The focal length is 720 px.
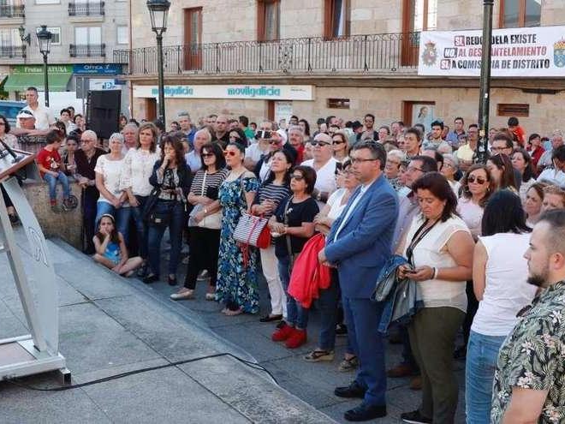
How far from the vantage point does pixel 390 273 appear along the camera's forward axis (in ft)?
15.9

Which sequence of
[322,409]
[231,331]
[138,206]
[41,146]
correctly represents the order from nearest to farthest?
[322,409], [231,331], [138,206], [41,146]

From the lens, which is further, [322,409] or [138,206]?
[138,206]

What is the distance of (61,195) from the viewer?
389 inches

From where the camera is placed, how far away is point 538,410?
98.6 inches

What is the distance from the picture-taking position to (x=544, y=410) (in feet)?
8.45

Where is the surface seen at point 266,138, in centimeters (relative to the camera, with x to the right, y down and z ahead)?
(-23, -104, 1013)

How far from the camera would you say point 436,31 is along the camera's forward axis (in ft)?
56.3

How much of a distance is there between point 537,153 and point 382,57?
747cm

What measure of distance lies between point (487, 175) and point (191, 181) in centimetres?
381

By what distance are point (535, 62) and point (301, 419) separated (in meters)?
13.0

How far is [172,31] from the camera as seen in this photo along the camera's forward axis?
26.3 metres

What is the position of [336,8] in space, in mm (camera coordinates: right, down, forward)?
(1565, -5982, 21156)

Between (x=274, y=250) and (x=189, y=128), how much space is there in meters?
7.46

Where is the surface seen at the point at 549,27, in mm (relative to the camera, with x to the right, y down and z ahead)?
(5402, -3735, 14845)

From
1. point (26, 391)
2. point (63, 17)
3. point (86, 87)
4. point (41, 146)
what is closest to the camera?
point (26, 391)

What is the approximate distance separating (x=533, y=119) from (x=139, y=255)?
425 inches

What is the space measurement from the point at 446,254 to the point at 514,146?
4632 millimetres

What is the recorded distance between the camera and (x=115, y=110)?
48.0ft

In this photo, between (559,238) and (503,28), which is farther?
(503,28)

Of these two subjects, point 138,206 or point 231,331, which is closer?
point 231,331

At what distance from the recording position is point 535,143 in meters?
13.0

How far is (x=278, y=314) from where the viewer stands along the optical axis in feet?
24.1
